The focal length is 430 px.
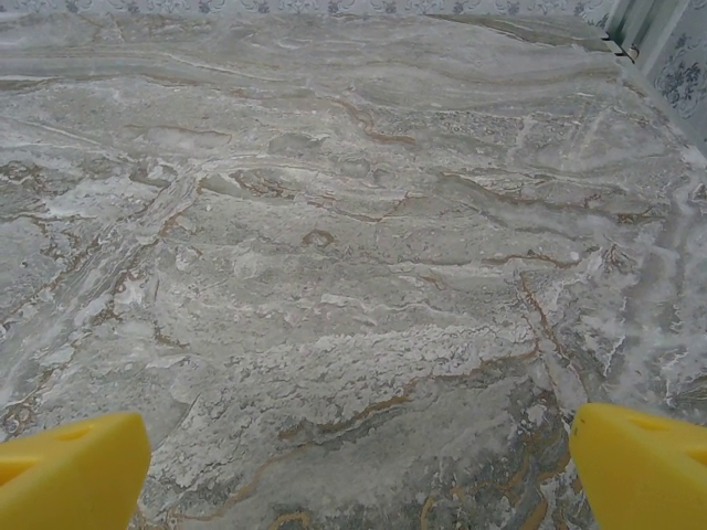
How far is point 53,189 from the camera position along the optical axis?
0.754 ft

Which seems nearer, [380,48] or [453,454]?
[453,454]

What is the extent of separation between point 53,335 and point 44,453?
0.12 m

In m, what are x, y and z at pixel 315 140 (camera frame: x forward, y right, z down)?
(0.261, -0.024, -0.075)

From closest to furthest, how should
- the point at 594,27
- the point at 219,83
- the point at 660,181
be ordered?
the point at 660,181, the point at 219,83, the point at 594,27

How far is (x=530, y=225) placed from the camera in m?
0.22

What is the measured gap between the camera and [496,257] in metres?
0.21

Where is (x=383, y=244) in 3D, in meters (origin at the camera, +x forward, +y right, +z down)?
(0.210, 0.014, -0.010)

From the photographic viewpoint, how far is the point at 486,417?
0.16 m

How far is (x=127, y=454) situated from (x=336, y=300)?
0.11 m

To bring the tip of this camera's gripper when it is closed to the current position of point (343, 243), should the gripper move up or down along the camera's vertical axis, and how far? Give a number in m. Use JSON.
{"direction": "up", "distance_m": 0.046}

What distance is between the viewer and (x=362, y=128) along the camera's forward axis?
270mm

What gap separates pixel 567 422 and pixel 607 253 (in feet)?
0.31

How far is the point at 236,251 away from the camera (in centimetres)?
20.6

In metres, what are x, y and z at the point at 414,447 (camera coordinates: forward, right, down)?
(0.151, 0.021, 0.064)

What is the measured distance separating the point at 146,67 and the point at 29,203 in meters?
0.14

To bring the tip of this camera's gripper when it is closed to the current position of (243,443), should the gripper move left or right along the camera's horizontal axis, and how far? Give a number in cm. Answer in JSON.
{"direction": "left", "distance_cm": 4.0}

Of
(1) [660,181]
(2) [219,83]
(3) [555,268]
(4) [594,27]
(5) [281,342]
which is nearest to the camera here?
(5) [281,342]

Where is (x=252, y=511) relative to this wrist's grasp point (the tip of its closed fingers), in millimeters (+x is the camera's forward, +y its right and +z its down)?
(45, -34, 44)

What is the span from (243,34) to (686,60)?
373mm

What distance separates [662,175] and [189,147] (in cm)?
27.7

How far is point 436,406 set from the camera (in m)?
0.16

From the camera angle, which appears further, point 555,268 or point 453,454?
point 555,268

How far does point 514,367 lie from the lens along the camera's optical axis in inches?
6.74

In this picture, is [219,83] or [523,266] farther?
[219,83]

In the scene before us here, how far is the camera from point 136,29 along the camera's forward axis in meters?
0.35

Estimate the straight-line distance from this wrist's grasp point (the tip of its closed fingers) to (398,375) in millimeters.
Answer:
77
